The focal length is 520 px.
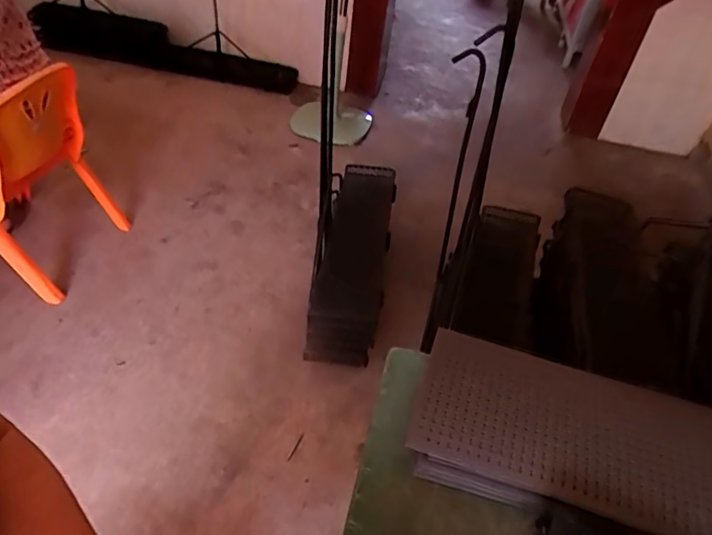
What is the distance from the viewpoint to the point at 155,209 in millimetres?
1581

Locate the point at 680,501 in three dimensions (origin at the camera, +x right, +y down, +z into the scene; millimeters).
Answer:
(267, 192, 424)

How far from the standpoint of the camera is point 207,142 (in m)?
1.797

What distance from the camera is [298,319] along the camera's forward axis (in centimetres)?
130.4

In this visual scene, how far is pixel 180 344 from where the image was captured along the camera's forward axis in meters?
1.208

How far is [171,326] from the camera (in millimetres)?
1238

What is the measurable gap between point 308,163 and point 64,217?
2.430ft

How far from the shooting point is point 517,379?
19.83 inches

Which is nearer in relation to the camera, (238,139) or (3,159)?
(3,159)

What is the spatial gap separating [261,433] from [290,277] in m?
0.458

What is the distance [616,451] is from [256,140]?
153.8 centimetres

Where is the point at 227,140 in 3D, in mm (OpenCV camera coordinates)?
(-455, -449, 1827)

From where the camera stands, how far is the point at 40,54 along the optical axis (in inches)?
42.77

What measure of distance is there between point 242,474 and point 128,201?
3.356 feet

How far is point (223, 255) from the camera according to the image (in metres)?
1.438

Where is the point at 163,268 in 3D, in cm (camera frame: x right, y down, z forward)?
(-51.5, 0.3, 137.9)

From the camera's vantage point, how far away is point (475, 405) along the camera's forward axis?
46.7 centimetres

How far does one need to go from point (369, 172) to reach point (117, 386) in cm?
82.6

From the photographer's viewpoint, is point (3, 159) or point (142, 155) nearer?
point (3, 159)

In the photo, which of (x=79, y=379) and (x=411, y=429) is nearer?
(x=411, y=429)

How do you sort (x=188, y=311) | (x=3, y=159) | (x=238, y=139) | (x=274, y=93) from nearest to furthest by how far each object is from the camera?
1. (x=3, y=159)
2. (x=188, y=311)
3. (x=238, y=139)
4. (x=274, y=93)

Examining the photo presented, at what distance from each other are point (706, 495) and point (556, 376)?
147 mm

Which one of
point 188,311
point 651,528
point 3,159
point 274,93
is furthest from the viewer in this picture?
point 274,93
